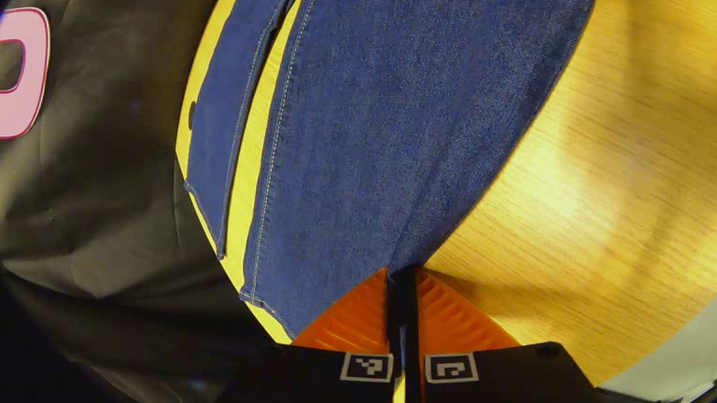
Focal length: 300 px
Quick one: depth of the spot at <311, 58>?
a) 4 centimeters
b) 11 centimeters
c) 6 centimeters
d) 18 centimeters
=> d) 18 centimeters
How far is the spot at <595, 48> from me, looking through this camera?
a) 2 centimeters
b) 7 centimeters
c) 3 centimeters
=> b) 7 centimeters
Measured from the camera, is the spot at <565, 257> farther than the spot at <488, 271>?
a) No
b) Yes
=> a) No
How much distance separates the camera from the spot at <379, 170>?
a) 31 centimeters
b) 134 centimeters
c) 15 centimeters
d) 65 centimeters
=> c) 15 centimeters
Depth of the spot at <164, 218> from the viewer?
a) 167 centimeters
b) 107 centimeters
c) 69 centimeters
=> c) 69 centimeters
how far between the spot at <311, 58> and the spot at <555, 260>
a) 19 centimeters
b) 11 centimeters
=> a) 19 centimeters
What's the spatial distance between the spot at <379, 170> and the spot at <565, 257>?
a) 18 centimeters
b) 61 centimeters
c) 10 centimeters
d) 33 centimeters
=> c) 10 centimeters
